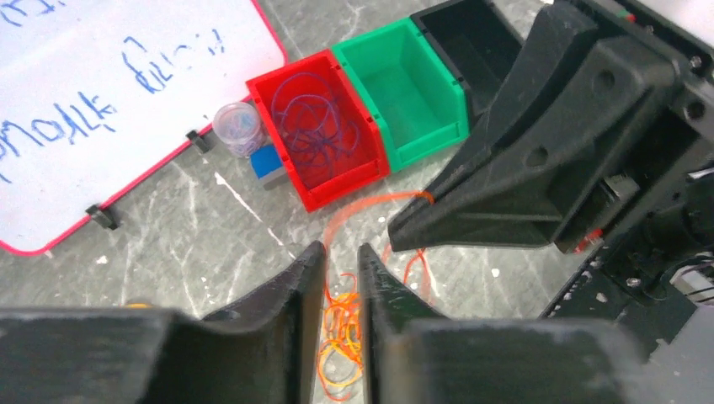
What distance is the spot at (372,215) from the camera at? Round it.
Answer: 19in.
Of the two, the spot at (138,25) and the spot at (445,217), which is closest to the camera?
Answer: The spot at (445,217).
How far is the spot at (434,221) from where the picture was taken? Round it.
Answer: 7in.
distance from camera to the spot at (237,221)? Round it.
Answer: 19in.
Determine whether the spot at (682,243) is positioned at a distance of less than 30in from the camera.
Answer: Yes.
